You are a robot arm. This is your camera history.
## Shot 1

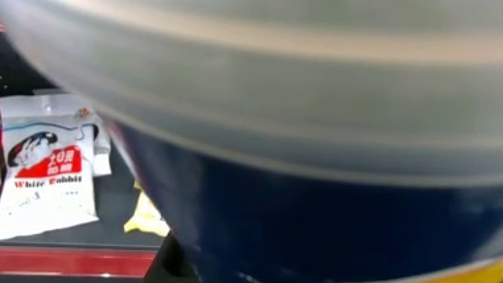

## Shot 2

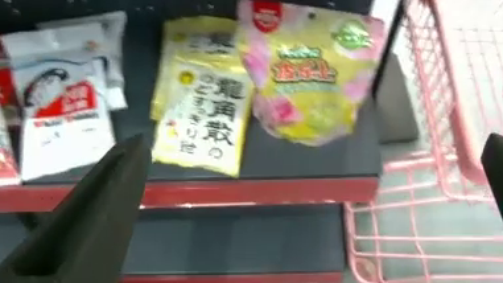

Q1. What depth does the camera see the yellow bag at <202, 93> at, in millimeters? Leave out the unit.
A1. 665

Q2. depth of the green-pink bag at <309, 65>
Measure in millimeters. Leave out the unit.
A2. 536

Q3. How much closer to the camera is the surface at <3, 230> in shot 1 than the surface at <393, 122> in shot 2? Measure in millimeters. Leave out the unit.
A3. 658

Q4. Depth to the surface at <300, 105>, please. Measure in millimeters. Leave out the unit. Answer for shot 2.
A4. 592

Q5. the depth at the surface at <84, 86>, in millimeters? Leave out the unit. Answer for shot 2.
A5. 658

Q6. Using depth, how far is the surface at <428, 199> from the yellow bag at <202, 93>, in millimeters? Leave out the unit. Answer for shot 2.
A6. 707

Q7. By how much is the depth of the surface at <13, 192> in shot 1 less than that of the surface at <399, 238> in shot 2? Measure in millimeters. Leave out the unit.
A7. 390

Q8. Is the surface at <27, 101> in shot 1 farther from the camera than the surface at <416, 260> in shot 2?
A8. No.

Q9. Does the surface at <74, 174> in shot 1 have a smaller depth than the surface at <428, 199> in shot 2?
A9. Yes.

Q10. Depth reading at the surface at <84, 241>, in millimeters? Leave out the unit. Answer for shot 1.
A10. 622

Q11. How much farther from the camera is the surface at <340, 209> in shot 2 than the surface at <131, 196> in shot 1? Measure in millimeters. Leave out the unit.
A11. 372

